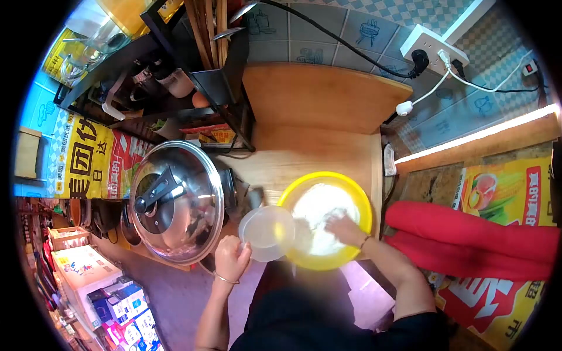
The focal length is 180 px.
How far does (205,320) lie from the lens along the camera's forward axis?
0.897 ft

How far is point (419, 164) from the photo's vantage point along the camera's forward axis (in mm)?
674

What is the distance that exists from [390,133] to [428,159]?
21.6 centimetres

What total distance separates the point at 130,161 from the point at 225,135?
350 mm

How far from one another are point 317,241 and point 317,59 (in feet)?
1.828

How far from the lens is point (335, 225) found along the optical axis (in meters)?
0.558

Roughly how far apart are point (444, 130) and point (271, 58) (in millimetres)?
582

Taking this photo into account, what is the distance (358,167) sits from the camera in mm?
652

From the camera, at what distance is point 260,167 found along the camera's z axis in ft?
2.108

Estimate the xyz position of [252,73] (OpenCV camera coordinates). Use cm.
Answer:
(-9.0, -25.7, 36.0)

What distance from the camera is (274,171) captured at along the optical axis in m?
0.646

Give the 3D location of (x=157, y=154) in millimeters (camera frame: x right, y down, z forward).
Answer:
(-403, -87, 430)

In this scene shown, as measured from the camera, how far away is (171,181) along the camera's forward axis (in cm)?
30.9

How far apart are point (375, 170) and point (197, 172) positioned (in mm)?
615

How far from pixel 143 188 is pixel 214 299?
1.177 feet

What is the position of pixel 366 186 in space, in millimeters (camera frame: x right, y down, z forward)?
(285, 14, 642)

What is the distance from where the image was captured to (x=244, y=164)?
0.641 metres

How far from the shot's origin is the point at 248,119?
0.587 m
